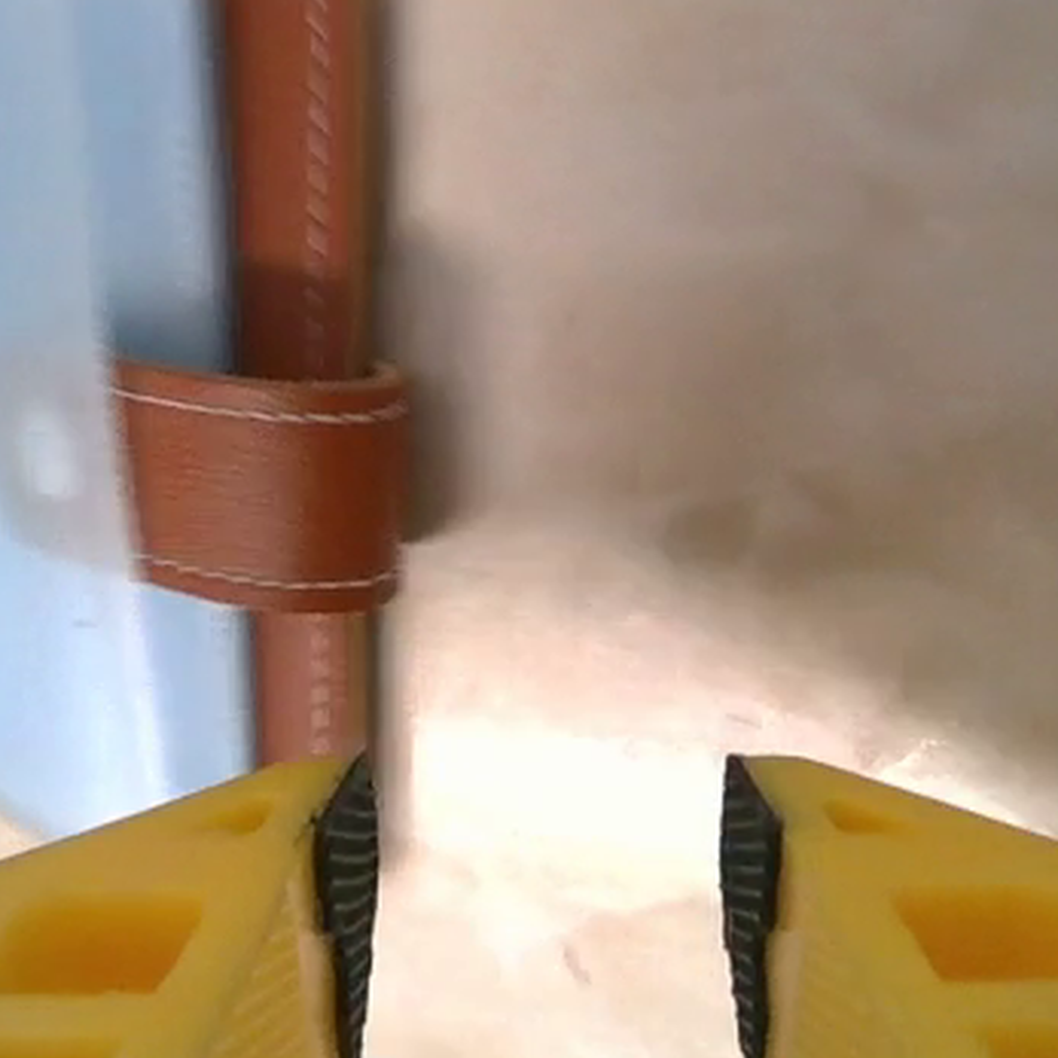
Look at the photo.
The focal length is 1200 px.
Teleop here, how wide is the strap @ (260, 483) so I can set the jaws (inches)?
1 inch
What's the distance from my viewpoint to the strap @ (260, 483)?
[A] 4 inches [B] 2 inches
A
